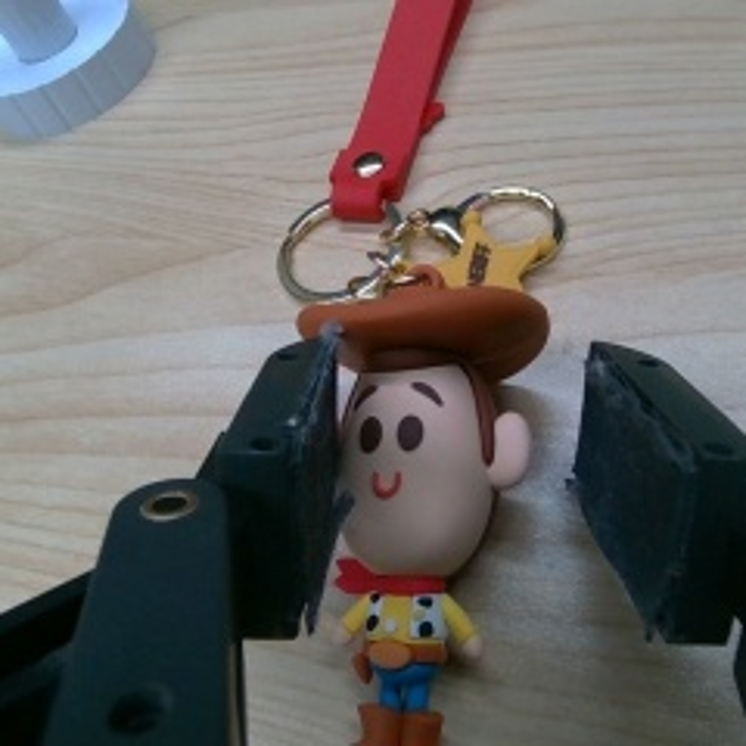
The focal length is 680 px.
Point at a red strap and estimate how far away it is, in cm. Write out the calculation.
Position in the image: (399, 110)
Edge pixels: (367, 95), (433, 121)
Size in pixels = √((433 − 367)² + (121 − 95)²) = 71 px
True size ≈ 1.8 cm
Distance from the camera = focal length × true size ÷ size in pixels = 680 × 1.8 ÷ 71 = 17.2 cm
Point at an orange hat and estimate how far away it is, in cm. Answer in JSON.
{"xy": [436, 324], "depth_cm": 8.7}
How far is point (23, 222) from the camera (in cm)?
18.5
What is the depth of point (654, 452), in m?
0.076
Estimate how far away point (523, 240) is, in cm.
14.5
